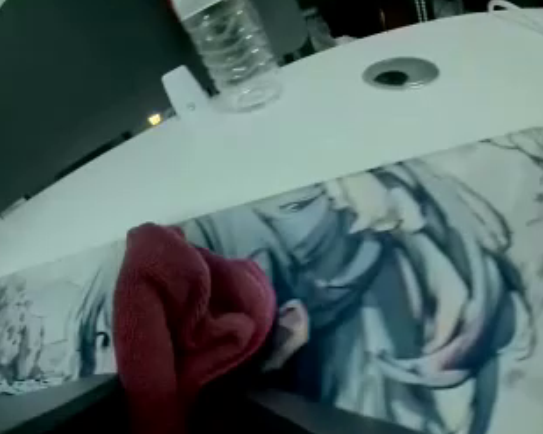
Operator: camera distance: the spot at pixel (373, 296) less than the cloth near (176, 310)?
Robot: No
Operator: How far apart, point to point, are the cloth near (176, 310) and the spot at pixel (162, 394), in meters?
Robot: Approx. 0.031 meters
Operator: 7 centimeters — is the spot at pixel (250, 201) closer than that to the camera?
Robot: No
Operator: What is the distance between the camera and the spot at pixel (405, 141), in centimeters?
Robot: Approx. 17.3 centimeters
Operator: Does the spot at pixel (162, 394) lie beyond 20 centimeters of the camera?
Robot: No
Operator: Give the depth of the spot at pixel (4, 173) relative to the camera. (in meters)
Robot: Approx. 0.310 meters
